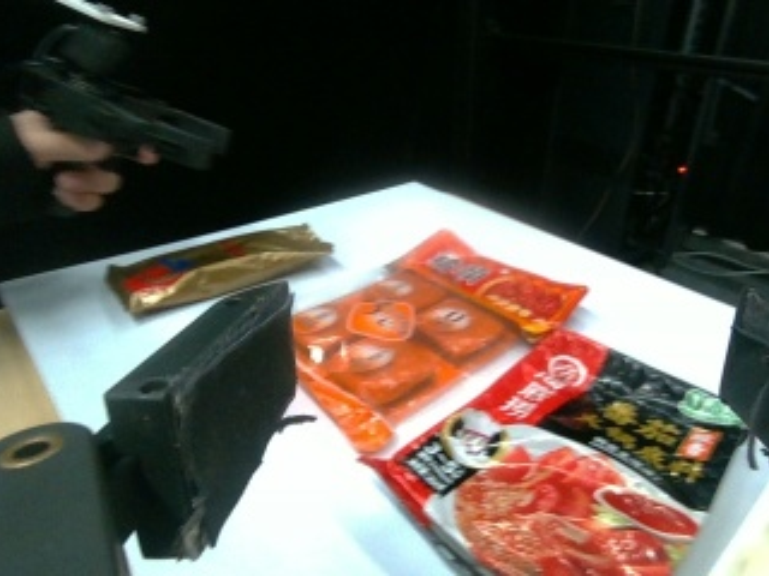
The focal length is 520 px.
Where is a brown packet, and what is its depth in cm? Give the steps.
Position in the image: (200, 272)
Endpoints: (117, 292), (327, 242)
Size in pixels = √((327 − 117)² + (292 − 242)²) = 216 px
Real size ≈ 19.1 cm
Distance from the camera = focal length × real size ÷ size in pixels = 520 × 19.1 ÷ 216 = 46.0 cm
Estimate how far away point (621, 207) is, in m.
1.683
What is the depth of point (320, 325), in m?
0.399
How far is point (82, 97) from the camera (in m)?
0.364
